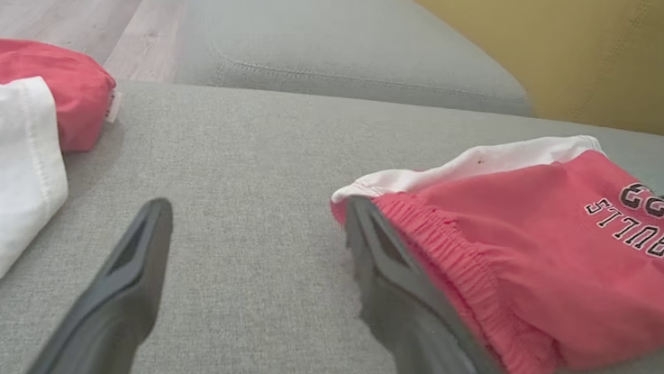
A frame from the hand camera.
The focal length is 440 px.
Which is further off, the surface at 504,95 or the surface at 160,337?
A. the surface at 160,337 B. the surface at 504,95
B
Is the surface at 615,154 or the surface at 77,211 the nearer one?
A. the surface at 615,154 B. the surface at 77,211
B
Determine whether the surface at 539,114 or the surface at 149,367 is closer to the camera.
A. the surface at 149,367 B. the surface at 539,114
A
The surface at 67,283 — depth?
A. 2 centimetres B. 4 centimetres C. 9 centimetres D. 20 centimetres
D
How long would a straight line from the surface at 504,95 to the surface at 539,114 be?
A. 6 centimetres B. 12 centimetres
B
